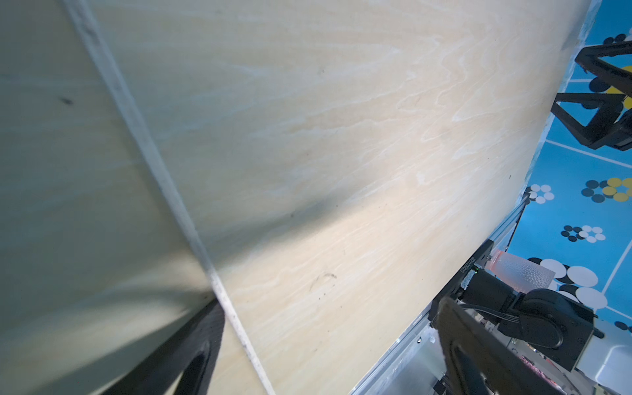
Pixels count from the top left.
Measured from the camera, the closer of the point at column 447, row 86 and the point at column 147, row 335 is the point at column 147, row 335.
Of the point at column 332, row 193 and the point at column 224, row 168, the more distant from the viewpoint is the point at column 332, row 193.
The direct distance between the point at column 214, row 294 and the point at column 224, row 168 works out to 51 mm.
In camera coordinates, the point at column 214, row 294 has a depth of 90 mm.
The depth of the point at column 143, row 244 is 69 mm.
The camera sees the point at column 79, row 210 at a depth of 57 mm.
